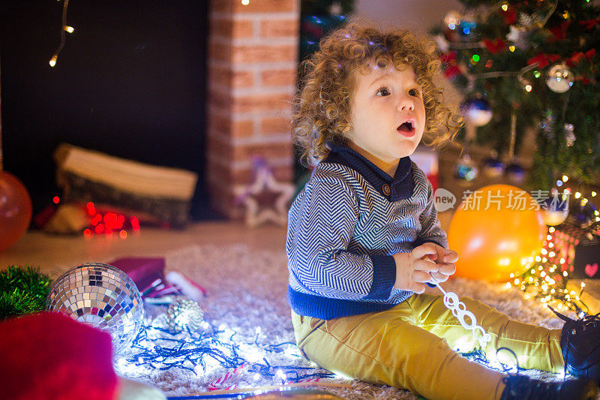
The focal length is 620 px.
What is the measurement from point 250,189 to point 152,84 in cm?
53

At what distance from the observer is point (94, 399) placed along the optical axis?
0.75 m

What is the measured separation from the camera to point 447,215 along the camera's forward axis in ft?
5.11

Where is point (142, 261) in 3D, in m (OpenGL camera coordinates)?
(-0.35, -0.14, -1.39)

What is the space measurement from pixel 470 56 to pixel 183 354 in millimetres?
1195

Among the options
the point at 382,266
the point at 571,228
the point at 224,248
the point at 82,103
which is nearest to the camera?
the point at 382,266

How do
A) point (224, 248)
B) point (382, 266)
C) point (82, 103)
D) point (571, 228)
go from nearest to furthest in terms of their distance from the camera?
point (382, 266) < point (571, 228) < point (224, 248) < point (82, 103)

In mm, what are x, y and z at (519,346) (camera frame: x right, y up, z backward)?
(386, -258, -1086)

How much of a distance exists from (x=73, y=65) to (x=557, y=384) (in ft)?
5.81

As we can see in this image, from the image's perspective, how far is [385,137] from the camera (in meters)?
1.09

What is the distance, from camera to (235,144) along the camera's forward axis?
2113 mm

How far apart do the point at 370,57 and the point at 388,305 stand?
0.45m

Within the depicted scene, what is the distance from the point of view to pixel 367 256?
41.3 inches

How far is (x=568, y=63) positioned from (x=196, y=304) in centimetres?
106

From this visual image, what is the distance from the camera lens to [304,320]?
3.74ft

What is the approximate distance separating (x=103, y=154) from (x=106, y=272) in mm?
1198

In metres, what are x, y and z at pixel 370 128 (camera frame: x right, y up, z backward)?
(0.13, 0.13, -1.10)

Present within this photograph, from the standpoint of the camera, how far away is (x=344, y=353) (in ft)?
3.47

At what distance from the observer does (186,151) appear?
7.64 feet

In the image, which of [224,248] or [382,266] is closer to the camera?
[382,266]

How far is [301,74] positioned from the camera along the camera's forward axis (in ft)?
4.57

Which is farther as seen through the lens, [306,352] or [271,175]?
[271,175]

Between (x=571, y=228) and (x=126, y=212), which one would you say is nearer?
(x=571, y=228)
